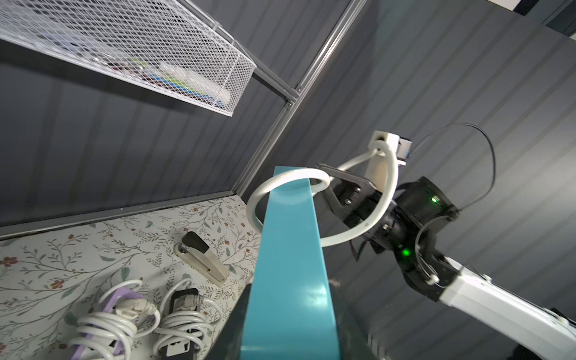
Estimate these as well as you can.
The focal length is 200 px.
Operator: One statement says the beige stapler at (x=193, y=250) is right of the image centre; another says it is left. Which should be rejected, the first or the second?
[A] the second
[B] the first
Robot: B
Operator: With col = 1 - int(2 * x / width), which index would the purple plastic power strip at (x=123, y=293) get, column 1 or column 0?
[A] column 1
[B] column 0
Robot: A
